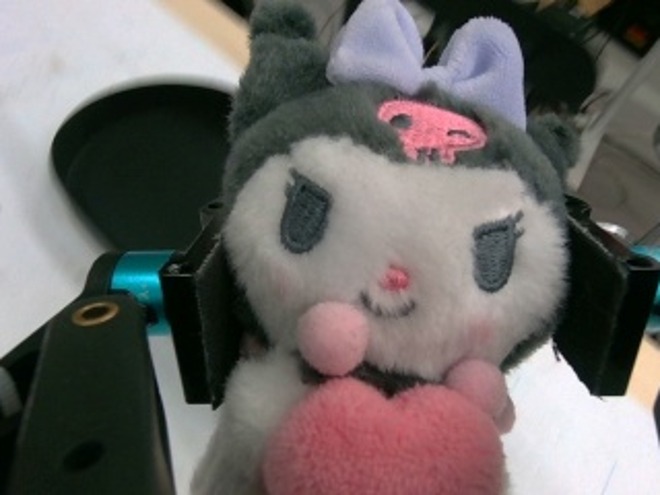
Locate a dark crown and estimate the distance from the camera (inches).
I can't tell, because I don't see any dark crown.

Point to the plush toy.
(382, 279)

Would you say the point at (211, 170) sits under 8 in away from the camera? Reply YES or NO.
NO.

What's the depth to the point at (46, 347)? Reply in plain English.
From the look of it, the point at (46, 347) is 2.6 in from the camera.

